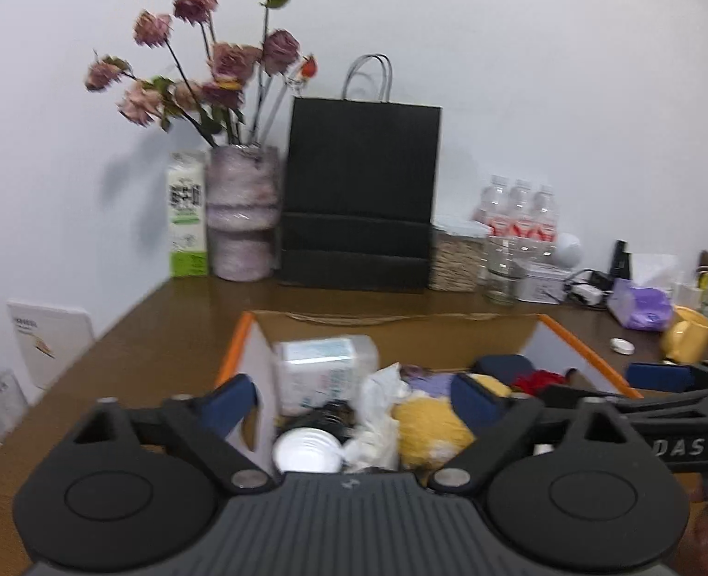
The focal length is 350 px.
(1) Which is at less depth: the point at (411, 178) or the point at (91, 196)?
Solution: the point at (411, 178)
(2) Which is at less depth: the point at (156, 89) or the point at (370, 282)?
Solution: the point at (156, 89)
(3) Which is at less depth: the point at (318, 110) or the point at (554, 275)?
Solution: the point at (318, 110)
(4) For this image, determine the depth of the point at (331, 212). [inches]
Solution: 22.7 inches
